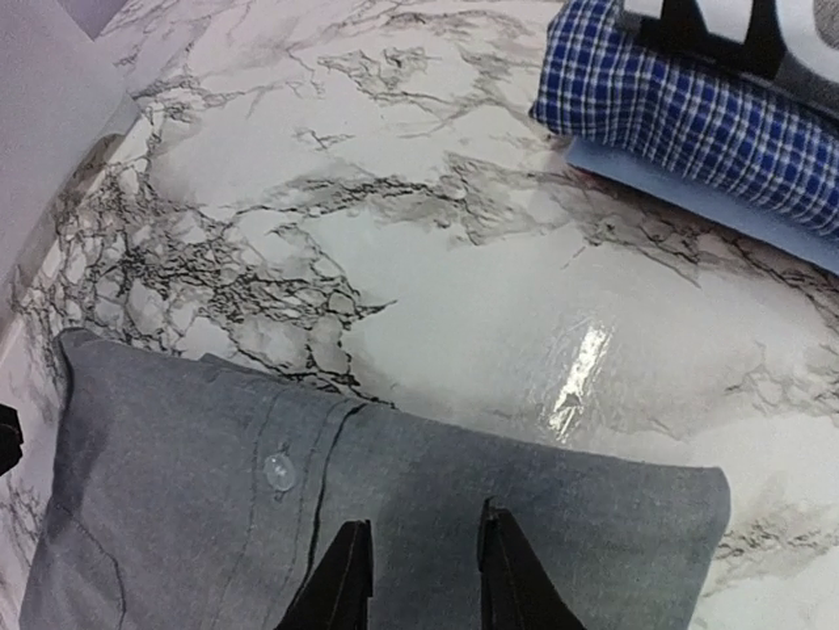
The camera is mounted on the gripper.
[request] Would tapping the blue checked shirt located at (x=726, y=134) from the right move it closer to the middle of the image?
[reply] Yes.
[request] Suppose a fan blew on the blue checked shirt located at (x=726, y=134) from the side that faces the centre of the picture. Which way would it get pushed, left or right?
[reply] Right.
